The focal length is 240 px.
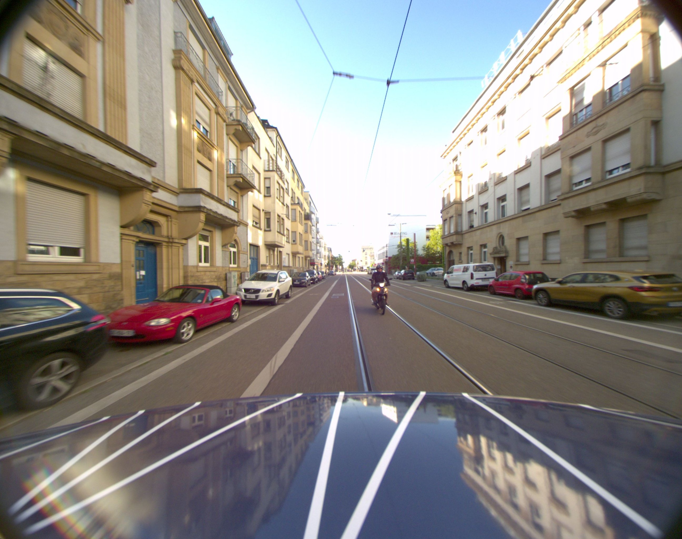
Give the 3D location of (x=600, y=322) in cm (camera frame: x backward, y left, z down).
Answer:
(-768, -829, 160)

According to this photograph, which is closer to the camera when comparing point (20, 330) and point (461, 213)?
point (20, 330)

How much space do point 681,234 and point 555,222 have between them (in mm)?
5572

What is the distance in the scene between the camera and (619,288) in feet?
24.6

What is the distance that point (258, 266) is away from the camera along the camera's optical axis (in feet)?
69.0

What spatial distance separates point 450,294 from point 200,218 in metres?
14.7

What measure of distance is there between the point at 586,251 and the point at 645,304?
23.9 feet

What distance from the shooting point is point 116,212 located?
753 centimetres

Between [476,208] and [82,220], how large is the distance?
85.7ft

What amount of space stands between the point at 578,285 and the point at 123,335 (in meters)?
13.6

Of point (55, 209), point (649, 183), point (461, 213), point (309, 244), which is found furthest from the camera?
point (309, 244)

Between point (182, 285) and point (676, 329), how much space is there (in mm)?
17151

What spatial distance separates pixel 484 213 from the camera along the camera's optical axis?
2210cm

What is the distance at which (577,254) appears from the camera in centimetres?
1295

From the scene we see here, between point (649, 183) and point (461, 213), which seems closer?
point (649, 183)

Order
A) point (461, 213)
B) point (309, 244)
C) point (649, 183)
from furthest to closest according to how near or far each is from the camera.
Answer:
point (309, 244) > point (461, 213) > point (649, 183)

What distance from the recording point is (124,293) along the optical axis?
807 centimetres

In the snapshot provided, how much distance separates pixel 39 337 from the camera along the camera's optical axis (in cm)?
291

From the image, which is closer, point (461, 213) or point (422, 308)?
point (422, 308)

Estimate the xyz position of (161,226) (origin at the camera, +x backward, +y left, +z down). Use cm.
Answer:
(-996, 751, -191)

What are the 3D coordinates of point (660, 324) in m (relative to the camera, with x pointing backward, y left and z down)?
(-7.23, -9.59, 1.57)

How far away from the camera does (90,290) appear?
6.76 meters

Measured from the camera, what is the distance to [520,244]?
57.3ft
